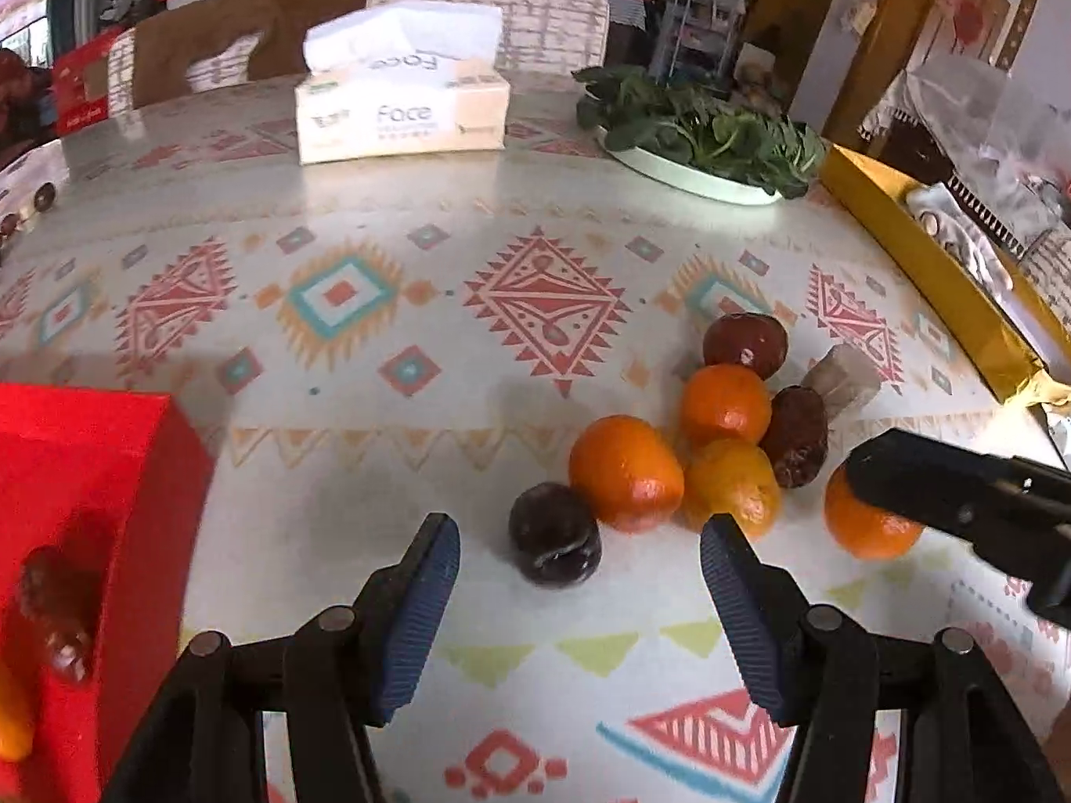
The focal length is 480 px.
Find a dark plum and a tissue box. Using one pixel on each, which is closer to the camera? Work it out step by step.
Dark plum: pixel (554, 533), depth ≈ 11.3 cm
Tissue box: pixel (404, 105), depth ≈ 24.2 cm
Comparison: 11.3 < 24.2
Closer: dark plum
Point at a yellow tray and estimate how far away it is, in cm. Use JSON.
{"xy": [952, 277], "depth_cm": 27.7}
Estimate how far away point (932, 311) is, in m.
0.300
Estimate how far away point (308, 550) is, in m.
0.118
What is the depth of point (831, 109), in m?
2.155
